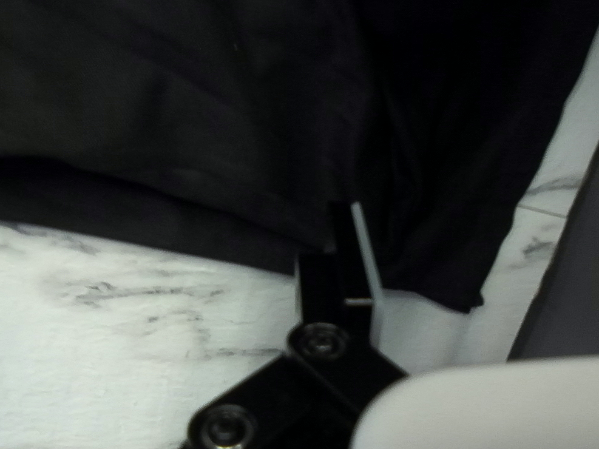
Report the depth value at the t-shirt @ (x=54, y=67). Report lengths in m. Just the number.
0.23
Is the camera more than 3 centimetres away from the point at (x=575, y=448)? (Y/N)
Y.
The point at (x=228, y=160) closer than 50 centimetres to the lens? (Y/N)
Y.
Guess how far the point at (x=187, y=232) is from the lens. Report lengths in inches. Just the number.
12
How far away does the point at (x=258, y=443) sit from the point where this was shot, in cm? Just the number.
9
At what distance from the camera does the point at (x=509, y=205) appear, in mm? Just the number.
373
